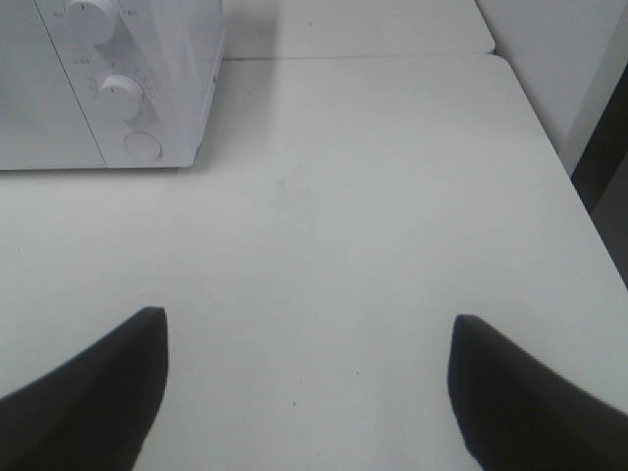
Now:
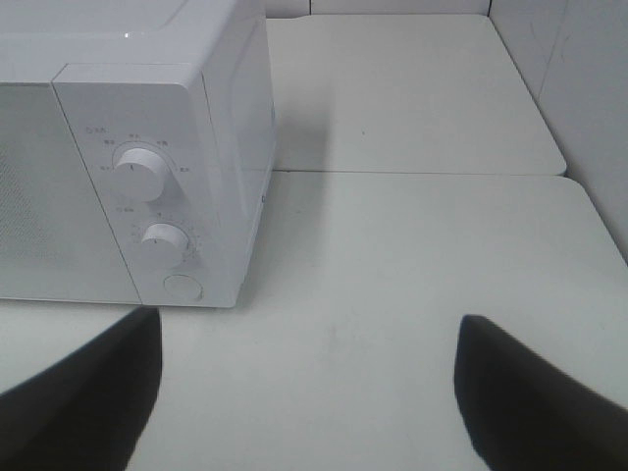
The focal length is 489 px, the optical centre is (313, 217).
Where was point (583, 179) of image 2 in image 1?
[509, 56]
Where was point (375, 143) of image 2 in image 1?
[321, 34]
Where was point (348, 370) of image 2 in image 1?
[296, 209]
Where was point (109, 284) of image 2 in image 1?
[73, 146]
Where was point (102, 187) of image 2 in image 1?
[58, 37]
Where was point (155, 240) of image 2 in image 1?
[112, 88]
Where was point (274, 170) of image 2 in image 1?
[225, 58]
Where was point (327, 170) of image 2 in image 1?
[275, 57]
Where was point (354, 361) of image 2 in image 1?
[301, 202]
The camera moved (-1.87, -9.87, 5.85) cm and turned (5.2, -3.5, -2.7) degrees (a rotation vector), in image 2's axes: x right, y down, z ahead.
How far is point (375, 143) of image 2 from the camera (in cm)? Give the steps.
Match in image 1: (321, 34)
Lens distortion: small
Corrected for the turn = (321, 34) rotated by (-5.2, 3.5, 2.7) degrees = (358, 84)
Shift in y = 84 - 143 = -59 px
Pixels from centre = 84 - 217 = -133 px
Depth = (focal length * move down - pixels from centre * move ahead) / shift = (489 * (-9.87) - (-133) * 5.85) / (-59) = (-4826.43 - (-778.05)) / (-59) = -4048.38 / (-59) = 68.6 cm
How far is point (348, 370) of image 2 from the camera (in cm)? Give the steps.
Match in image 1: (296, 209)
Lens distortion: small
Corrected for the turn = (296, 209) rotated by (-5.2, 3.5, 2.7) degrees = (325, 253)
Shift in y = 253 - 370 = -117 px
Pixels from centre = 253 - 217 = 36 px
Depth = (focal length * move down - pixels from centre * move ahead) / shift = (489 * (-9.87) - 36 * 5.85) / (-117) = (-4826.43 - 210.6) / (-117) = -5037.03 / (-117) = 43.1 cm
